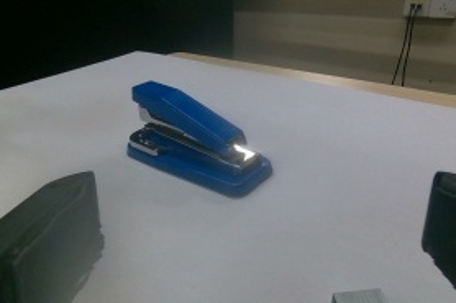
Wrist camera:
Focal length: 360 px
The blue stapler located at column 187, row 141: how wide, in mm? 59
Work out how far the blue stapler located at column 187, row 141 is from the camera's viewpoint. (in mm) 290
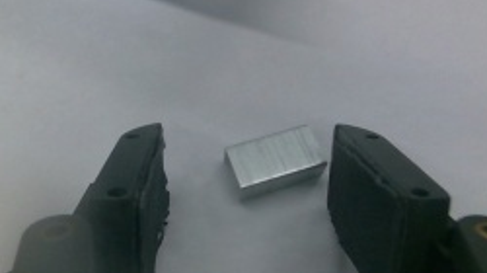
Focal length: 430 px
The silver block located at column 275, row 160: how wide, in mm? 14
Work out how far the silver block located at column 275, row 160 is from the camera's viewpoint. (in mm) 110
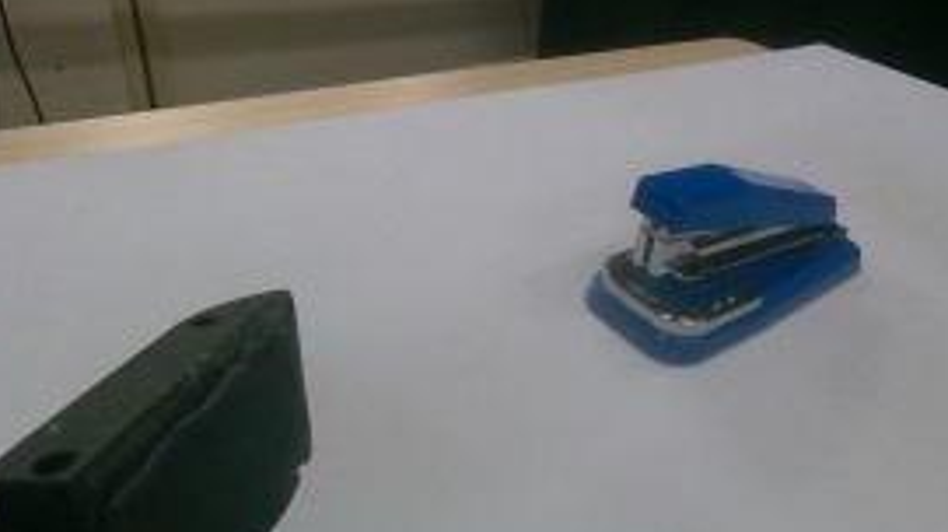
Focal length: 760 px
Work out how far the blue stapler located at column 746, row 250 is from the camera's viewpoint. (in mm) 308
